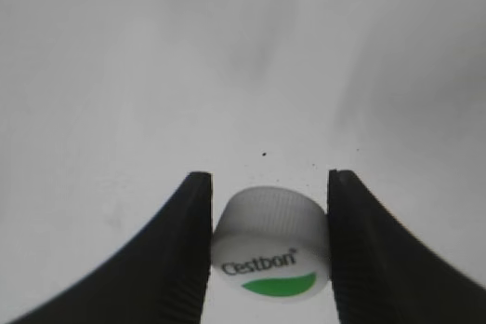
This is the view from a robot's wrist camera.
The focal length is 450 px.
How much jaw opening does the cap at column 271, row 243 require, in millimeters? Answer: 28 mm
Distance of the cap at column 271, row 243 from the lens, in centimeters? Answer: 10 cm
